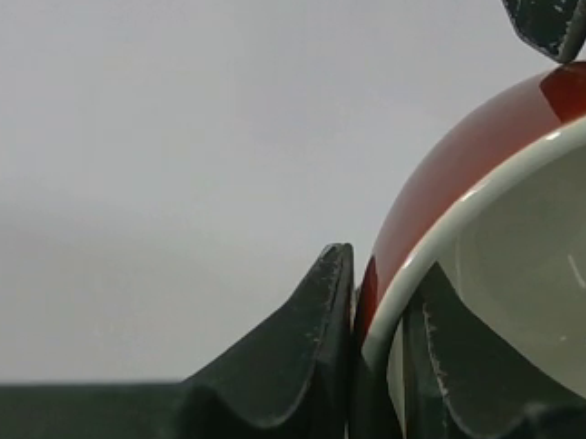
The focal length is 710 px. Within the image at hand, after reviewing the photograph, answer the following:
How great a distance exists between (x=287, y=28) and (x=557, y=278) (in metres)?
0.41

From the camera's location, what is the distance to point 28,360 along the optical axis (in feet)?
2.23

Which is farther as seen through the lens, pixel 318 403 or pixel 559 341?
pixel 559 341

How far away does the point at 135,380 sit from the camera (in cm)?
69.6

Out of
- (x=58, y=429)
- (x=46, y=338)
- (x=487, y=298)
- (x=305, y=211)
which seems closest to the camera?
(x=58, y=429)

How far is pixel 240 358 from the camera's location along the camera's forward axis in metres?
0.09

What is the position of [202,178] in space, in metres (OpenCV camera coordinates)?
(-0.073, -0.034, 0.595)

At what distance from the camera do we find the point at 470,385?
0.253ft

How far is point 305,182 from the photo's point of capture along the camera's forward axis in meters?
0.60

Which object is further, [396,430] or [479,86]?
[479,86]

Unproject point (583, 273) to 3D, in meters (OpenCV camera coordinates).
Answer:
(0.066, 0.012, 0.156)

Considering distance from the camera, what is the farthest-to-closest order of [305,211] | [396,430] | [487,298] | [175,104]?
[305,211] > [175,104] > [487,298] > [396,430]

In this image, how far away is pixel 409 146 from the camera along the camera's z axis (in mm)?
588

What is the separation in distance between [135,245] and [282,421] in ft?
1.90

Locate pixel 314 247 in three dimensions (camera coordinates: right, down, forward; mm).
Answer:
(20, 24, 633)

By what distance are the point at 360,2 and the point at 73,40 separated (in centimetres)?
21.5

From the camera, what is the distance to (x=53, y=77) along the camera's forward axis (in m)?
0.55

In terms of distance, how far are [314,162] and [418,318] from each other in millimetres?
493

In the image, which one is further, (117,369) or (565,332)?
(117,369)

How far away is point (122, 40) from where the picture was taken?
0.54 meters

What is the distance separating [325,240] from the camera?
0.63m

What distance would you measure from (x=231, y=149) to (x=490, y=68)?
0.22m

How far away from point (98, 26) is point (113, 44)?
0.02 metres
